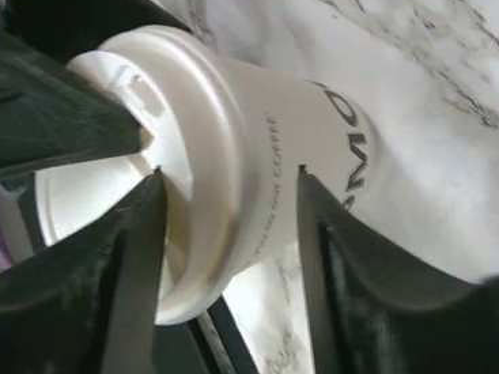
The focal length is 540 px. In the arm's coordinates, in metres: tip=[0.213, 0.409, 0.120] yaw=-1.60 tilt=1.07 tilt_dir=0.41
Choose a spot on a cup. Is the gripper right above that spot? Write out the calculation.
Cup: pixel (230, 127)
Going straight down, the gripper lands at: (232, 187)
Gap right in the picture ≈ 0.006 m
Gap up in the picture ≈ 0.017 m
Picture right, in the arm's axes = (cos(yaw), sin(yaw)) = (cos(-1.60), sin(-1.60)) = (-0.029, -1.000)
Picture up, in the arm's axes = (-sin(yaw), cos(yaw)) = (1.000, -0.029)
Move = gap right * picture right + gap up * picture up = 0.006 * (-0.029, -1.000) + 0.017 * (1.000, -0.029) = (0.017, -0.006) m
Goal = tip + move = (0.213, 0.409) + (0.017, -0.006) = (0.230, 0.403) m
Length of the move = sqrt(0.017^2 + (-0.006)^2) = 0.018 m
Lined up (within 0.02 m)? 0.018 < 0.02, so yes
